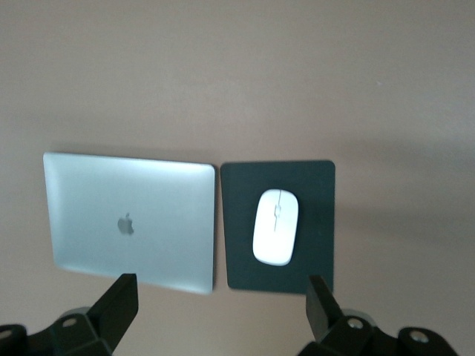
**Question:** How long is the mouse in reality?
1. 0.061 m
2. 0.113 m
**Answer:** 2.

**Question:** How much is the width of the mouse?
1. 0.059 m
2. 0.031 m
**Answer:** 1.

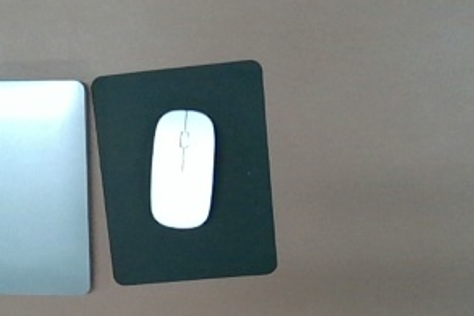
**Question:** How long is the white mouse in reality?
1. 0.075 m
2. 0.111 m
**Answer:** 2.

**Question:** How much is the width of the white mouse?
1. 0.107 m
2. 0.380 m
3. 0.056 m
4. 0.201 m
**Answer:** 3.

